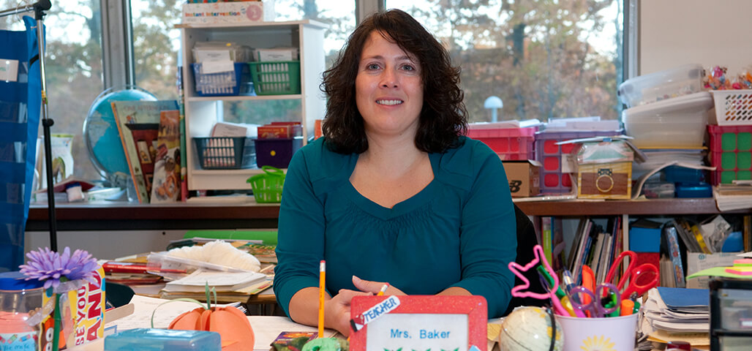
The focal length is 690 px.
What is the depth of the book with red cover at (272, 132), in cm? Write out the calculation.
Edges: (257, 132), (292, 132)
Real size ≈ 15.6 cm
Size in pixels = 292 − 257 = 35 px
Distance from the camera = focal length × real size / size in pixels = 690 × 15.6 / 35 = 307.5 cm
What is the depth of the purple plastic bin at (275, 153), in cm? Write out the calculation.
Edges: (254, 147), (302, 145)
Real size ≈ 21.0 cm
Size in pixels = √((302 − 254)² + (147 − 145)²) = 48 px
Distance from the camera = focal length × real size / size in pixels = 690 × 21.0 / 48 = 301.9 cm
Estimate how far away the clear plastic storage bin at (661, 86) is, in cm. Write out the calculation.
Edges: (618, 95), (704, 75)
Real size ≈ 36.0 cm
Size in pixels = √((704 − 618)² + (95 − 75)²) = 88 px
Distance from the camera = focal length × real size / size in pixels = 690 × 36.0 / 88 = 282.3 cm
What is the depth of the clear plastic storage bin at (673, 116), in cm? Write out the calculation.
Edges: (623, 123), (713, 104)
Real size ≈ 37.1 cm
Size in pixels = √((713 − 623)² + (123 − 104)²) = 92 px
Distance from the camera = focal length × real size / size in pixels = 690 × 37.1 / 92 = 278.2 cm
